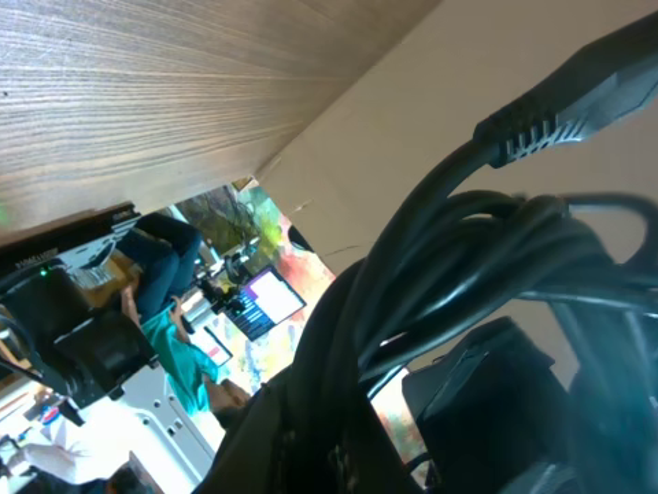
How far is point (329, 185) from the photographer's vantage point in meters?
0.86

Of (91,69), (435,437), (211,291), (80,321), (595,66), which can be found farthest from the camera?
(211,291)

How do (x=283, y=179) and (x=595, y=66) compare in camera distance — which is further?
(x=283, y=179)

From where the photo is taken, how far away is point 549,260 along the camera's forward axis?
92 mm

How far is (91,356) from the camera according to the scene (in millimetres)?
397

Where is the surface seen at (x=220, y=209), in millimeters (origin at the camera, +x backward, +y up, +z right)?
(-2636, 224, -652)

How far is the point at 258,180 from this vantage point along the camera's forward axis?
91.4 cm

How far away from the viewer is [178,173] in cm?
56.6

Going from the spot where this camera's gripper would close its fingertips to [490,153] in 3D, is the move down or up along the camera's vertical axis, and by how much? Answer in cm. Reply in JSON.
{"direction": "up", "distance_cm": 5.4}

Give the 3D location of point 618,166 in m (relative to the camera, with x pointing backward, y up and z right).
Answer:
(-0.685, 0.122, 0.441)

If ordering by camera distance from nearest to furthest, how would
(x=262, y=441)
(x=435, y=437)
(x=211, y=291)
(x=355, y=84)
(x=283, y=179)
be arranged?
(x=262, y=441), (x=435, y=437), (x=355, y=84), (x=283, y=179), (x=211, y=291)

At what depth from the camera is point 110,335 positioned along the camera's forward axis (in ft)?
1.36

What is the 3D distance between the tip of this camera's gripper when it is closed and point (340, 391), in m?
0.02

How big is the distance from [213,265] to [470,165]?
2197 mm

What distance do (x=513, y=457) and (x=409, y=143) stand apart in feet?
2.14

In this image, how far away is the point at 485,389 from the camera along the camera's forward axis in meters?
0.20

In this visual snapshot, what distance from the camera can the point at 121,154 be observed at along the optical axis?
40.0cm

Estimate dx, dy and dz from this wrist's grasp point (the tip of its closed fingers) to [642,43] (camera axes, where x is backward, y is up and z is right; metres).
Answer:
(-0.008, 0.080, 0.075)

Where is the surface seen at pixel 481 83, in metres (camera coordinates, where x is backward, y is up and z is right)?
(-0.713, 0.260, 0.242)

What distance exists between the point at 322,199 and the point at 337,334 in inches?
31.52

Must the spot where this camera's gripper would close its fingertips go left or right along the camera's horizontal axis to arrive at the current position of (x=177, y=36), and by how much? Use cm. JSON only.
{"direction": "left", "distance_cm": 10.0}

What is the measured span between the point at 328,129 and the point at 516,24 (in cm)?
34.3

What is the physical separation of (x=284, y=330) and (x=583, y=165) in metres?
2.25

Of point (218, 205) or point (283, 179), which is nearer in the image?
point (283, 179)

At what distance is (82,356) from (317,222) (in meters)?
0.56

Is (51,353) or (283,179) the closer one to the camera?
(51,353)

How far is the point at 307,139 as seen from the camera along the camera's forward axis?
0.85 metres
